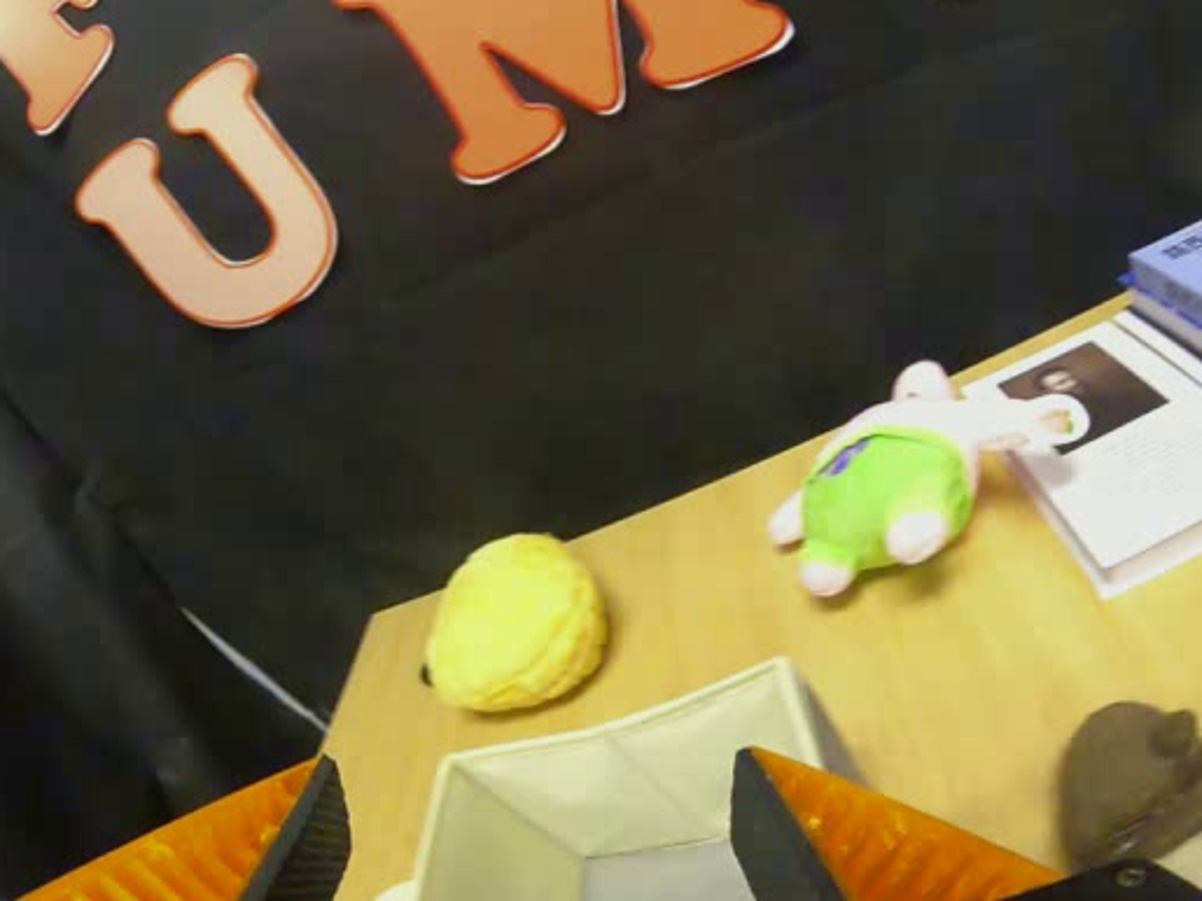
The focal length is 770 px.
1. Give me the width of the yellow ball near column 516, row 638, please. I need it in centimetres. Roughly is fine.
14 centimetres
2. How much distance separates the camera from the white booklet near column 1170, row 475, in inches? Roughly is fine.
15 inches
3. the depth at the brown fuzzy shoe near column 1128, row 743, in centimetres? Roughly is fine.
28 centimetres
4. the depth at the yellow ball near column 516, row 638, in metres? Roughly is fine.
0.58 metres
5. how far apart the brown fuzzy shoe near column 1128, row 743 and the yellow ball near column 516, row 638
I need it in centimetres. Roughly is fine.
44 centimetres
